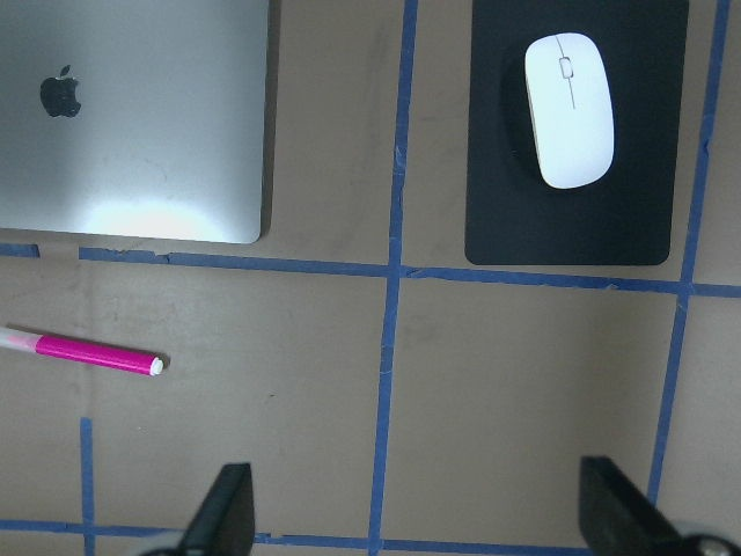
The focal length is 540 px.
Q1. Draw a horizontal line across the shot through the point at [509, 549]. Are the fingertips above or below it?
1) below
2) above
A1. 2)

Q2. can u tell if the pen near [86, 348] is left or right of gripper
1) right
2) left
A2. 2)

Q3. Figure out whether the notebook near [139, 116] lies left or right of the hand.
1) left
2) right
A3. 1)

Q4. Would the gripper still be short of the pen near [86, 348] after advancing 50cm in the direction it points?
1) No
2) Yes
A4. 1)

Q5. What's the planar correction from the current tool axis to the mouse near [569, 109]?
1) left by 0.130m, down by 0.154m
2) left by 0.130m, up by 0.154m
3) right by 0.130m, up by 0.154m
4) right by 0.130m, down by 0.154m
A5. 3)

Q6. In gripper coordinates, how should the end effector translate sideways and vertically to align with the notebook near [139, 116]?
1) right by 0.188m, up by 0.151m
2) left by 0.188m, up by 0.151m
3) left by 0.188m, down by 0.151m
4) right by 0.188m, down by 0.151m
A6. 2)

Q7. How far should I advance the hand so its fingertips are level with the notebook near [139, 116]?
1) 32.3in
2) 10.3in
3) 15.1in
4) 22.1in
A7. 2)

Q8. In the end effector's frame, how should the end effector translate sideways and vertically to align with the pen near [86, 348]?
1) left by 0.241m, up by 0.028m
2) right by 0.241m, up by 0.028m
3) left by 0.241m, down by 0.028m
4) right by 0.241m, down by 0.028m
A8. 3)

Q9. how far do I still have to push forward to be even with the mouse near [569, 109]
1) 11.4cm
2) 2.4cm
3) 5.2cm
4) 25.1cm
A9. 4)

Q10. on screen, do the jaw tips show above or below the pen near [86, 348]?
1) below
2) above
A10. 1)

